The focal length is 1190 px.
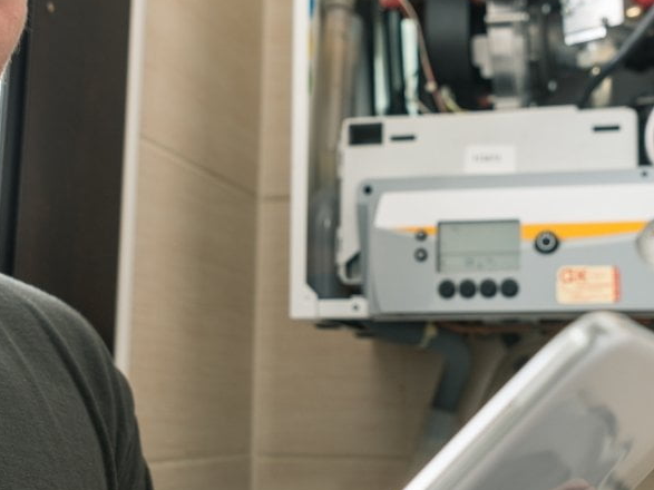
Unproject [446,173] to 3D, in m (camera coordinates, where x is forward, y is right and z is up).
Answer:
(1.44, 0.15, 0.09)

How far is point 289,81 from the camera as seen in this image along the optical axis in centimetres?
197

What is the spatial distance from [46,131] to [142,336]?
12.7 inches

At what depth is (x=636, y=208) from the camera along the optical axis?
4.35 ft

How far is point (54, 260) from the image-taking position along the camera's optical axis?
1.33m

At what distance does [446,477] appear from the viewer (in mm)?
385

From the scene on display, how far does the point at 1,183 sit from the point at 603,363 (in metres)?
1.01

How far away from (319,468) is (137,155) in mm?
596

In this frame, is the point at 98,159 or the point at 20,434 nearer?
the point at 20,434

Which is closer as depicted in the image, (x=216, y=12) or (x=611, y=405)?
(x=611, y=405)

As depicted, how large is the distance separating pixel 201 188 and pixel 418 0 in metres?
0.41

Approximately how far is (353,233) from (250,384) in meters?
0.51

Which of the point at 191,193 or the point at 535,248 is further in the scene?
the point at 191,193

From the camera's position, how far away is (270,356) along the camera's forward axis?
1.91 m

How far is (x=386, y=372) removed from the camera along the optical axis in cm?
183

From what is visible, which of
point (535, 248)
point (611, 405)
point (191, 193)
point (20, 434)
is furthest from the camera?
point (191, 193)

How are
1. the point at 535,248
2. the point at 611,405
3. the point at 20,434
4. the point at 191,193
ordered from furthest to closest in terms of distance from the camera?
1. the point at 191,193
2. the point at 535,248
3. the point at 20,434
4. the point at 611,405

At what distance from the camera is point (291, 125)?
189cm

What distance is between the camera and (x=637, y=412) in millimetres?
475

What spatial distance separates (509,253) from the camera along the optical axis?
136cm

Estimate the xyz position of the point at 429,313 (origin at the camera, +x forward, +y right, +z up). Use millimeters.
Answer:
(1388, 120, -79)

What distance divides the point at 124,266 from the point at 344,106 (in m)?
0.37

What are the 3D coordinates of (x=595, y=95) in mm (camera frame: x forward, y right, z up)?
(1580, 360, 201)
